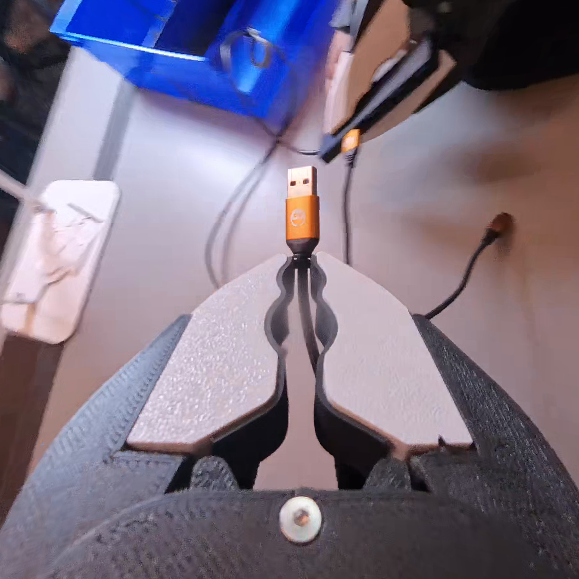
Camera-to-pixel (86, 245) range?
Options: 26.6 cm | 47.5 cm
47.5 cm
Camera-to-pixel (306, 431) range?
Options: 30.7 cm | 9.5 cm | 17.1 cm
30.7 cm
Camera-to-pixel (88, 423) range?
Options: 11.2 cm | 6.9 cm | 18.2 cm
6.9 cm
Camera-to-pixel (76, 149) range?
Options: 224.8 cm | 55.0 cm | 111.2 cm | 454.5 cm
55.0 cm
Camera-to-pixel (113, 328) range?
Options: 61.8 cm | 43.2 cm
43.2 cm
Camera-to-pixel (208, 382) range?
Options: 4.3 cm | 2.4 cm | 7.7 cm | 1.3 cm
7.7 cm
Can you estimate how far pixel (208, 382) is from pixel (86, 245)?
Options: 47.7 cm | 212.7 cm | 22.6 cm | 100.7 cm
47.7 cm
